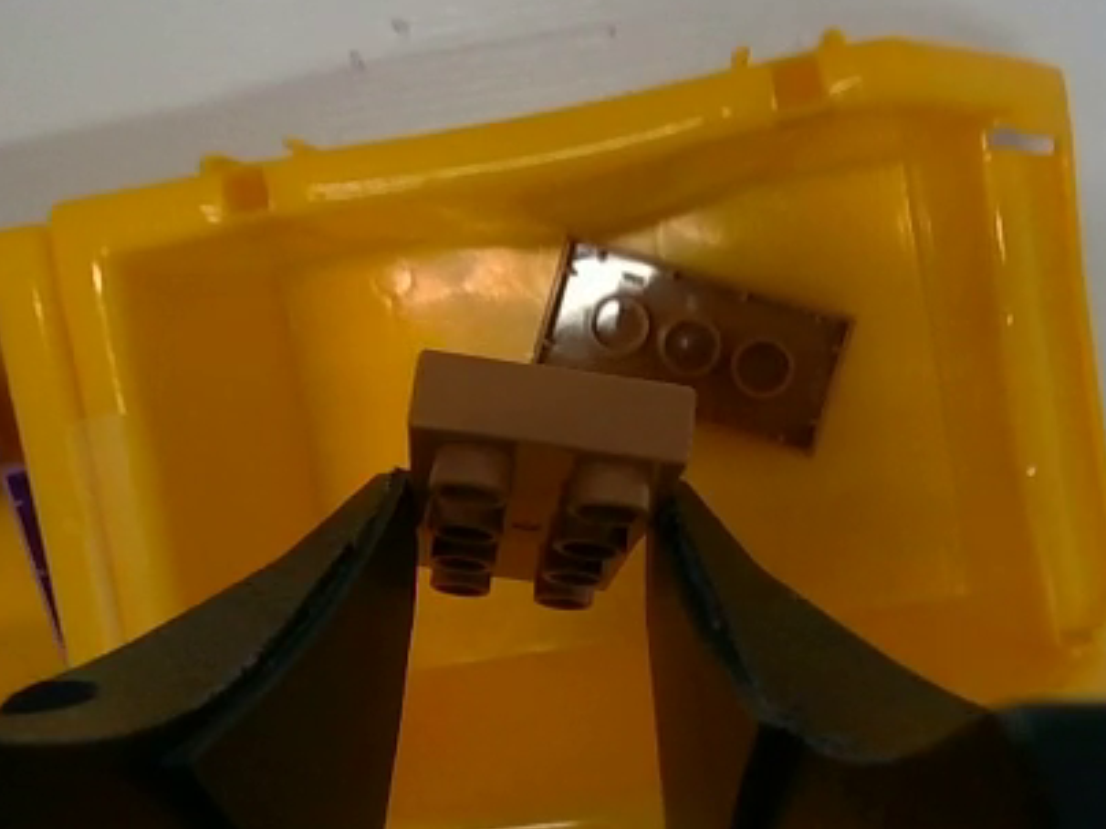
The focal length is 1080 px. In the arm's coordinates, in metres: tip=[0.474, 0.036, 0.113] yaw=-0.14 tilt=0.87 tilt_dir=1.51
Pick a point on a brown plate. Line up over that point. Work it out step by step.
Brown plate: at (693, 346)
Going straight down, the gripper lands at: (531, 497)
Error right in the picture: about 0.024 m
Error up in the picture: about 0.022 m
Picture right, in the arm's axes = (cos(yaw), sin(yaw)) = (cos(-0.14), sin(-0.14)) = (0.990, -0.140)
Picture up, in the arm's axes = (-sin(yaw), cos(yaw)) = (0.140, 0.990)
Move = error right * picture right + error up * picture up = 0.024 * (0.990, -0.140) + 0.022 * (0.140, 0.990) = (0.027, 0.018) m
Goal = tip + move = (0.474, 0.036) + (0.027, 0.018) = (0.501, 0.054) m
Length of the move = sqrt(0.027^2 + 0.018^2) = 0.032 m
Lined up before the move (within 0.02 m)? 0.032 >= 0.02, so no
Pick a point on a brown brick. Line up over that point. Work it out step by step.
Brown brick: at (548, 452)
Going straight down, the gripper lands at: (531, 497)
Error right in the picture: about 0.006 m
Error up in the picture: about 0.009 m
Picture right, in the arm's axes = (cos(yaw), sin(yaw)) = (cos(-0.14), sin(-0.14)) = (0.990, -0.140)
Picture up, in the arm's axes = (-sin(yaw), cos(yaw)) = (0.140, 0.990)
Move = error right * picture right + error up * picture up = 0.006 * (0.990, -0.140) + 0.009 * (0.140, 0.990) = (0.007, 0.008) m
Goal = tip + move = (0.474, 0.036) + (0.007, 0.008) = (0.481, 0.044) m
Length of the move = sqrt(0.007^2 + 0.008^2) = 0.011 m
Lined up before the move (within 0.02 m)? 0.011 < 0.02, so yes
